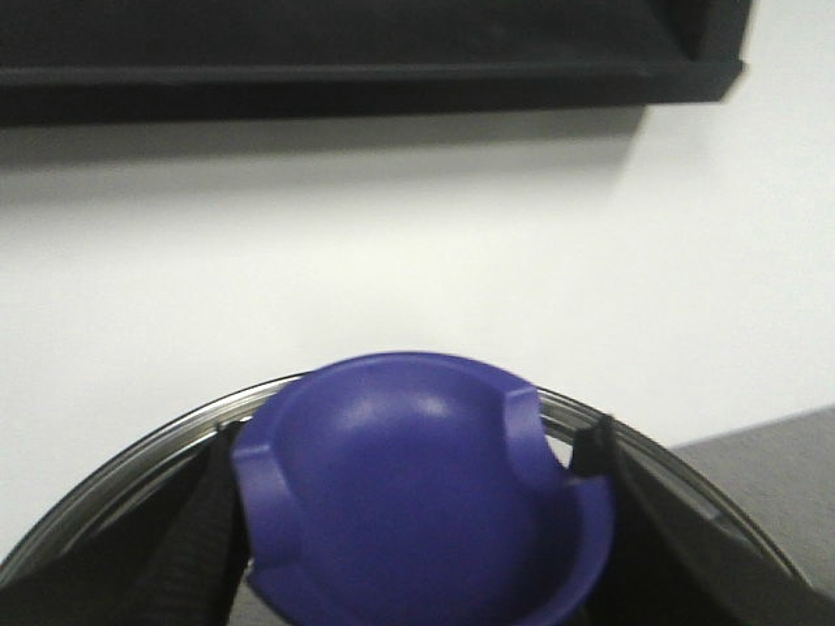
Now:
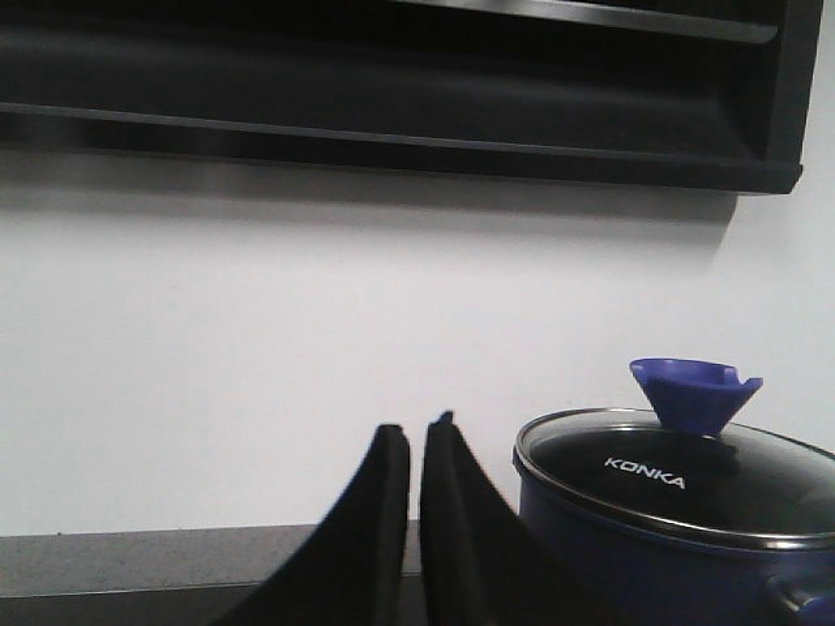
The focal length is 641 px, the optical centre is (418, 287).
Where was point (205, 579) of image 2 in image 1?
out of view
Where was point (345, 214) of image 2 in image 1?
[65, 181]
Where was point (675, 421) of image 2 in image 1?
out of view
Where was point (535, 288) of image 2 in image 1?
[387, 254]
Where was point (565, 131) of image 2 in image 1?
[408, 27]
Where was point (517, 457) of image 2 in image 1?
out of view
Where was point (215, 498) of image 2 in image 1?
out of view
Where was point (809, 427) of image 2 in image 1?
[716, 364]
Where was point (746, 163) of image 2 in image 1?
[671, 65]
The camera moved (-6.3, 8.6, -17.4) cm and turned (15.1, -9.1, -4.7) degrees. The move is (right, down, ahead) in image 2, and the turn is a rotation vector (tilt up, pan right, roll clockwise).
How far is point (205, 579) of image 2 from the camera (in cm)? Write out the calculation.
Same point in image 1: out of view, so can't triangulate
Depth: about 46.8 cm
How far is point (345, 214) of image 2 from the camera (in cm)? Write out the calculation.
Same point in image 1: (65, 181)
Lens distortion: small
With the camera's turn undone = (65, 181) rotated by (-15.1, 9.1, 4.7) degrees = (194, 330)
Parallax in x = 194 - 345 = -151 px
Pixels from centre = 194 - 418 = -224 px
Depth = (focal length * move right - pixels from centre * move ahead) / parallax = (641 * (-6.3) - (-224) * (-17.4)) / (-151) = (-4038.3 - 3897.6) / (-151) = -7935.9 / (-151) = 52.6 cm
